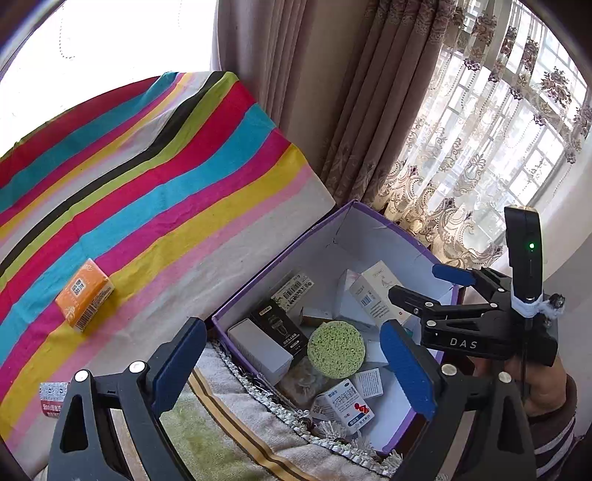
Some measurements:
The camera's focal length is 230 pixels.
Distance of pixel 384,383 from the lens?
11.6 inches
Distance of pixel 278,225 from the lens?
12.3 inches
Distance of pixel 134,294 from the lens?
8.3 inches
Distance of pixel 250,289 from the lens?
10.1 inches
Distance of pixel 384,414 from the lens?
9.3 inches
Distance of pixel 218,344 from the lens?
8.8 inches
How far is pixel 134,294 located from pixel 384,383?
14.5 inches
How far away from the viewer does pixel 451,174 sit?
29.4 inches
